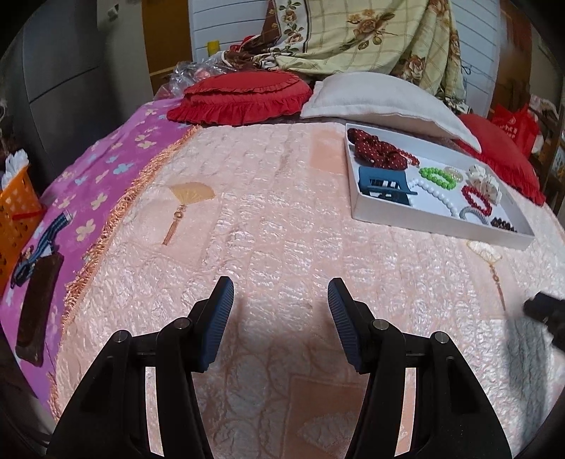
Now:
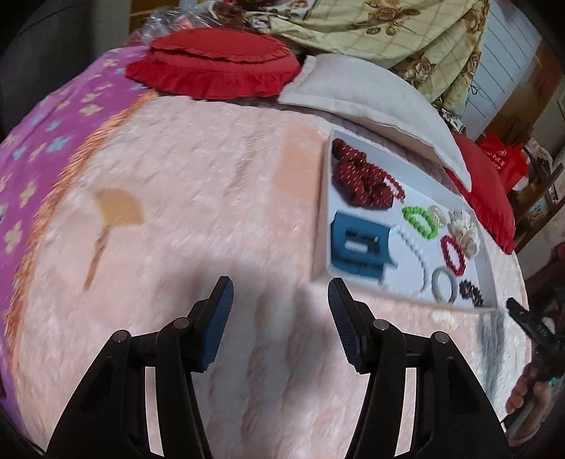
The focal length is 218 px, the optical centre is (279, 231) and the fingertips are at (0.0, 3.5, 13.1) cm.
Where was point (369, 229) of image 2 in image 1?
[389, 176]
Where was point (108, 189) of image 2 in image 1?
[181, 183]
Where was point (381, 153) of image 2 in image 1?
[390, 135]
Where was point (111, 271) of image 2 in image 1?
[188, 229]
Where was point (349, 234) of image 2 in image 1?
[373, 180]
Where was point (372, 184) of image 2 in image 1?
[386, 152]
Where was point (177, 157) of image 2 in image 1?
[233, 160]
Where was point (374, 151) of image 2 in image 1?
[384, 134]
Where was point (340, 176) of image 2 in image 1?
[358, 151]
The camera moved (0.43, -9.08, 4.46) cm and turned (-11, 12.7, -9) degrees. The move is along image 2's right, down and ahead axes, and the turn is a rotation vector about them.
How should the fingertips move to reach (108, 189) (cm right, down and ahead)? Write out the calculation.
In image 1: (181, 183)
Lens distortion: large, but it has little effect on this depth
Corrected for the turn = (181, 183) rotated by (11, -12.7, 9) degrees = (119, 103)
Parallax in y = 103 - 189 = -86 px
Pixels from centre = 103 - 231 = -128 px
Depth = (focal length × move down - pixels from centre × move ahead) / parallax = (218 × (-9.08) - (-128) × 4.46) / (-86) = (-1979.44 - (-570.88)) / (-86) = -1408.56 / (-86) = 16.4 cm
Right of the camera ≈ -16.9 cm
Down from the camera ≈ -4.2 cm
From the fingertips = (right, down, depth) - fingertips = (-16.9, -4.2, 16.4) - (0.0, 3.5, 13.1) = (-16.9, -7.7, 3.3) cm
Between the fingers? no
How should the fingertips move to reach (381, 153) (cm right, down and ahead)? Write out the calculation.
In image 1: (390, 135)
Lens distortion: too large to triangulate
Depth by eye ≈ 27.9 cm
Right of the camera ≈ 14.8 cm
Down from the camera ≈ -11.3 cm
From the fingertips = (right, down, depth) - fingertips = (14.8, -11.3, 27.9) - (0.0, 3.5, 13.1) = (14.8, -14.8, 14.8) cm
Between the fingers? no
